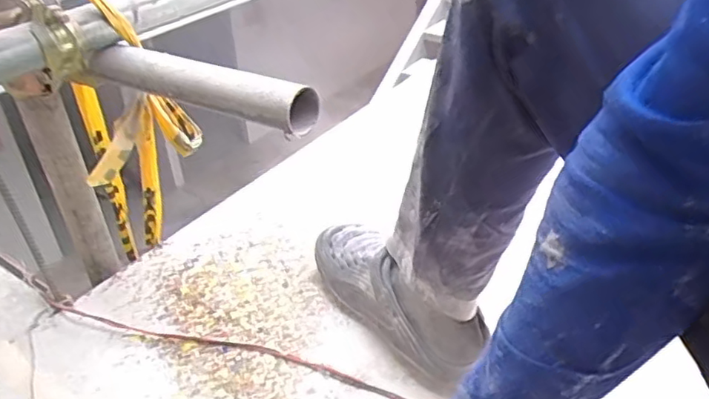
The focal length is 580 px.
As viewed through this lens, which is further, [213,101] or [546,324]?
[213,101]

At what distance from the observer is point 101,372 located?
69.0 cm

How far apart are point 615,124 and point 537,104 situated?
121mm

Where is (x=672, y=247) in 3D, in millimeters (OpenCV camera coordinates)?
(164, 25, 298)

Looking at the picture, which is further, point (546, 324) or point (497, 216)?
point (497, 216)

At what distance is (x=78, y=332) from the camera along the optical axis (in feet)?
2.42

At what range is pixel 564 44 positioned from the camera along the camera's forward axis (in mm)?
404

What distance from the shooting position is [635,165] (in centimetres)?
30.3

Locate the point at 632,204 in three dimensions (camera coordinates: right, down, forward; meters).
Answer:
(0.146, 0.003, 0.303)

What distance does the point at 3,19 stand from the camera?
0.61 metres

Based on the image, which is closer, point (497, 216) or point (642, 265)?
point (642, 265)

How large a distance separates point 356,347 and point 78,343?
348 millimetres

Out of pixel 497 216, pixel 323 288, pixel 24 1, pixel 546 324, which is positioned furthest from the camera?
pixel 323 288

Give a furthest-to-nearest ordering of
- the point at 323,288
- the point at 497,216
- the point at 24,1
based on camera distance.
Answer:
the point at 323,288
the point at 24,1
the point at 497,216

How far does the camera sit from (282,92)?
0.54 m

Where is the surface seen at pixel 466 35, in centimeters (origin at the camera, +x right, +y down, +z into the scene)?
(9.0, -13.2, 46.7)

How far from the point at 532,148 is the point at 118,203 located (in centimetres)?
72.3

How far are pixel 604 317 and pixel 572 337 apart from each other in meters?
0.02

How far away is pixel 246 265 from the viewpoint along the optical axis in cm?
84.3

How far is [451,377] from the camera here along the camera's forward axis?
2.075 ft

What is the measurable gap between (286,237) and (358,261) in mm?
189

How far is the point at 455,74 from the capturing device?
490 millimetres

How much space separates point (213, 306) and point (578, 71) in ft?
1.83
